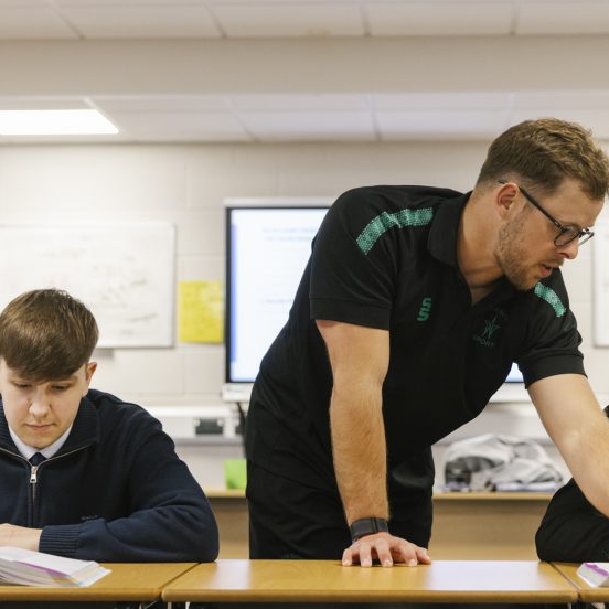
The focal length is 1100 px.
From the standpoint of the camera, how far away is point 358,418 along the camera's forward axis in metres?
1.76

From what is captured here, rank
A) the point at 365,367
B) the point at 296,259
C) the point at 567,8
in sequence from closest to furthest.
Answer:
the point at 365,367 → the point at 567,8 → the point at 296,259

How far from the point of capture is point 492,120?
4.68m

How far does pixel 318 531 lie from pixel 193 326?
10.3ft

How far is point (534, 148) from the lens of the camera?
69.9 inches

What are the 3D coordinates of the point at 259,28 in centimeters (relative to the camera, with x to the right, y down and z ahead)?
(-17, -107, 424)

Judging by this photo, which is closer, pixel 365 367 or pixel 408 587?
pixel 408 587

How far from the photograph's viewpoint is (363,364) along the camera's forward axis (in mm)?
1779

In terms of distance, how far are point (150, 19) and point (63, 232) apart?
1.33 meters

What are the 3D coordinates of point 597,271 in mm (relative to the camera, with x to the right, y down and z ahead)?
(1331, -148, 4932)

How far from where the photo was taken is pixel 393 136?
498 centimetres

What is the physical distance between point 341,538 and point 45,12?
2.80 m

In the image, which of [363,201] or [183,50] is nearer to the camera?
[363,201]

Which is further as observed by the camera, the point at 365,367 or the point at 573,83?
the point at 573,83

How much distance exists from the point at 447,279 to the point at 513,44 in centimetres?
263

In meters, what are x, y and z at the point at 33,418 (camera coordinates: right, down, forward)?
(-0.46, 0.19, 1.88)

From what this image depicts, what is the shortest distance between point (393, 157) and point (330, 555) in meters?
3.30

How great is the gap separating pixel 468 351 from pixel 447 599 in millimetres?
608

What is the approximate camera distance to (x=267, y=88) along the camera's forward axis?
434 centimetres

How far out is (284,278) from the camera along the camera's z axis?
4940mm

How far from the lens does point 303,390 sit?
6.43 ft

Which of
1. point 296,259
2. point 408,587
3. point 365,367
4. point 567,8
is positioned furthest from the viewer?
point 296,259

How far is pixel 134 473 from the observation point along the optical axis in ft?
6.34
